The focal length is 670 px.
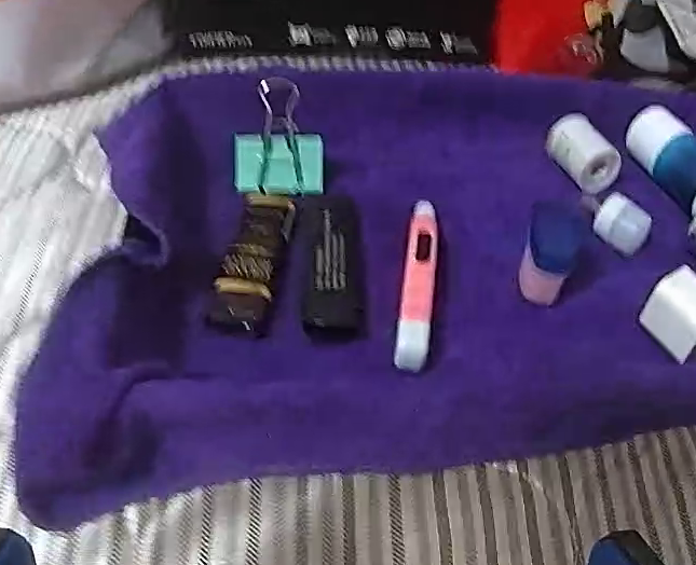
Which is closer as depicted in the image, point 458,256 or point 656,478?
point 656,478

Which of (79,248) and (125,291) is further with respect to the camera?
(79,248)

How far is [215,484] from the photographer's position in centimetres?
21.3

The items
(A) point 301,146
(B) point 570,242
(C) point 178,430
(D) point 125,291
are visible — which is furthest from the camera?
(A) point 301,146

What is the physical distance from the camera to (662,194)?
338mm

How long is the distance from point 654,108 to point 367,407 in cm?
26.0

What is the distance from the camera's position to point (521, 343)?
258 millimetres

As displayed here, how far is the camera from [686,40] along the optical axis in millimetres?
348

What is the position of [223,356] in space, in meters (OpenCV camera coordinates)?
(-0.046, 0.027, 0.244)

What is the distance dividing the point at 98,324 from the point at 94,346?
0.011 meters

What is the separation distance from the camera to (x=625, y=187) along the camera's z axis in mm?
339

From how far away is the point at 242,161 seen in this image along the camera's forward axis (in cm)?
31.1

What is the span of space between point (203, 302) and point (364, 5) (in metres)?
0.242

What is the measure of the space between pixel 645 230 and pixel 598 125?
0.310ft

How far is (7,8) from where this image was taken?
311 millimetres

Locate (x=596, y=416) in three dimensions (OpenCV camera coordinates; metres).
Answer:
(0.086, 0.045, 0.213)

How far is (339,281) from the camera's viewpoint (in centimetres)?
26.1
